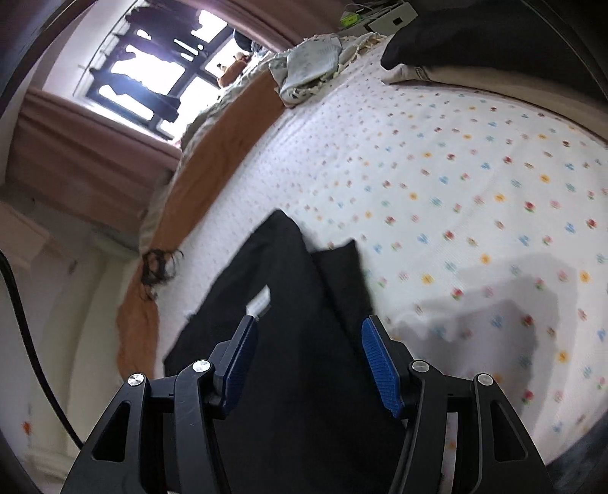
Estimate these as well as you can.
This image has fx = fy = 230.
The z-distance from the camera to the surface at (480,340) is 10.2cm.
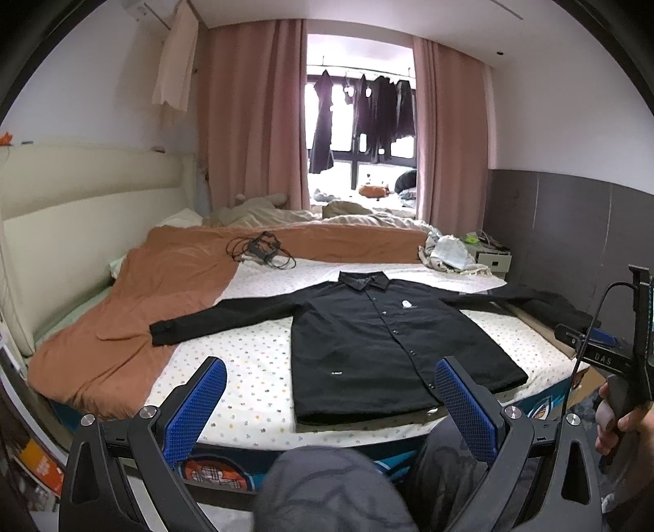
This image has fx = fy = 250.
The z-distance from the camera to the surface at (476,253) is 170.5cm.
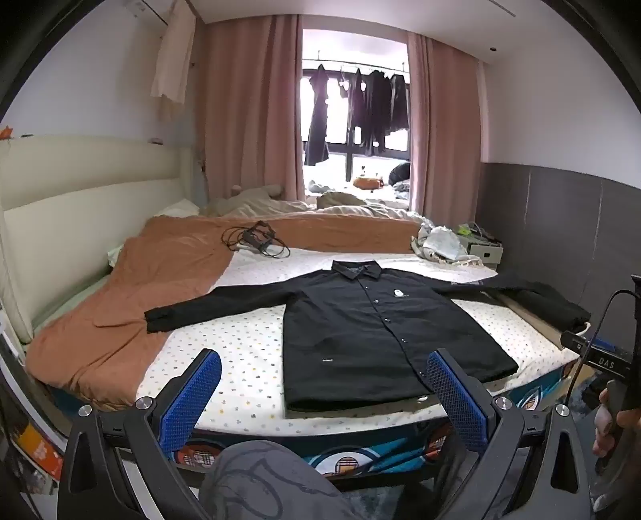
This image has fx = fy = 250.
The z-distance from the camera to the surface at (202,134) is 157.1cm.
